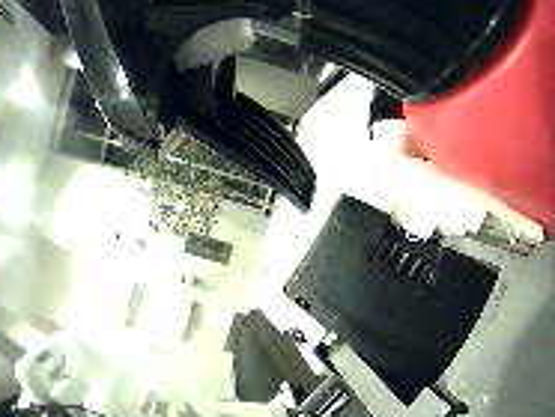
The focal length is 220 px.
What distance is pixel (264, 90) from the camera at, in cm?
=> 267cm
distance camera pixel (82, 263)
Report lengths in cm.
=> 255cm
Report the depth value at pixel (278, 81). Report lengths in cm.
=> 268cm
What distance is pixel (52, 242) from the camera at, in cm?
=> 238cm
Compute the depth of pixel (52, 212) in camera coordinates. Report lengths in cm.
=> 242cm
how far away is pixel (186, 341) from the camera in this shot
Report lengths in cm.
=> 297cm
